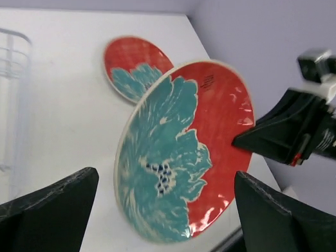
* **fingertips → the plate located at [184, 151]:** 14.5 cm.
